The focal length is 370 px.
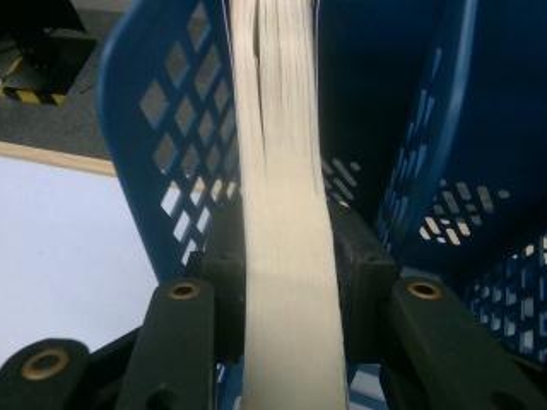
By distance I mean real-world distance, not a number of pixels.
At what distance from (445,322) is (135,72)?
9.8 cm

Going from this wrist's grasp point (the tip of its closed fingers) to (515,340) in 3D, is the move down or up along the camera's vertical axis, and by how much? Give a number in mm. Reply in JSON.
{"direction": "down", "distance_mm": 67}

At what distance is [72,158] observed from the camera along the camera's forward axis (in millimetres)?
439

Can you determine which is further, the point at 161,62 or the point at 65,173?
the point at 65,173

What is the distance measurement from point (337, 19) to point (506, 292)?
187 mm

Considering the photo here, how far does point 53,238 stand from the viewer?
379 mm

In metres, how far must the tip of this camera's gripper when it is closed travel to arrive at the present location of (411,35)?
0.10

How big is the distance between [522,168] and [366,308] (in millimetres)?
158

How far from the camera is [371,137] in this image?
204mm

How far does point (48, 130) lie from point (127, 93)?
4.782 ft

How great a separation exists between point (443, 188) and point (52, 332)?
0.35 metres

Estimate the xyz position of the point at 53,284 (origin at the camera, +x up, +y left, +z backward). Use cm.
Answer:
(-8.0, 22.0, -35.6)

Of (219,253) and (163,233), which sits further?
(163,233)

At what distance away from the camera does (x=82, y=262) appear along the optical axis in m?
0.36

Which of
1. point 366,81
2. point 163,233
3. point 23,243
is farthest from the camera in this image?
point 23,243

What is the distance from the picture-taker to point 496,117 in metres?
0.17

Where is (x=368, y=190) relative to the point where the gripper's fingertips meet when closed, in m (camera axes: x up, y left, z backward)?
(0.016, -0.060, -0.134)

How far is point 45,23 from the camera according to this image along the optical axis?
130.0cm

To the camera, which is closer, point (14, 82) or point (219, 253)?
point (219, 253)

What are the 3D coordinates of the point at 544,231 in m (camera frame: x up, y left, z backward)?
(-0.014, -0.140, -0.201)

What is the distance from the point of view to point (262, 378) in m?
0.07

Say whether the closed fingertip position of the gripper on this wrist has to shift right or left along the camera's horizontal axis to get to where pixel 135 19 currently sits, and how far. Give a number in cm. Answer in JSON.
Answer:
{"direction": "left", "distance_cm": 3.8}

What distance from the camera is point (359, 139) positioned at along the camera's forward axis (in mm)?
209

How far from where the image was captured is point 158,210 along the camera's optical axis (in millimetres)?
134

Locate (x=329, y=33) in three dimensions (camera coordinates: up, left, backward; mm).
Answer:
(72, -23, -158)

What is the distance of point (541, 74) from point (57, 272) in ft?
1.32

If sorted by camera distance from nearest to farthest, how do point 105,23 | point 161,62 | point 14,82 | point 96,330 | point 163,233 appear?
point 161,62 < point 163,233 < point 96,330 < point 14,82 < point 105,23
